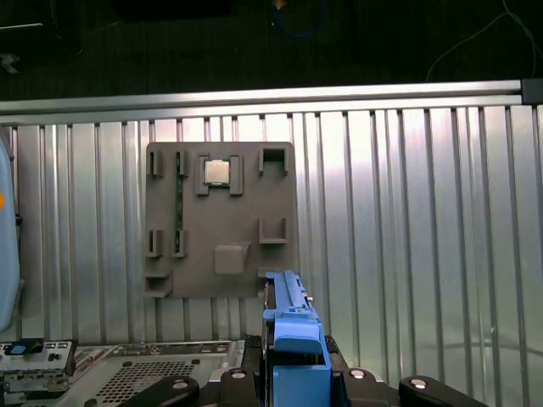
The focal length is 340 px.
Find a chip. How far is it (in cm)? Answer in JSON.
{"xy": [218, 172], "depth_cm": 45.6}
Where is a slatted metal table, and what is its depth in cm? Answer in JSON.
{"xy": [407, 213], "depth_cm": 47.7}
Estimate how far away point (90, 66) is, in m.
1.31
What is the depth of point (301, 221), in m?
0.48
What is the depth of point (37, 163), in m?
0.48
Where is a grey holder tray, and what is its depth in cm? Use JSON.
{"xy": [221, 220], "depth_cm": 46.5}
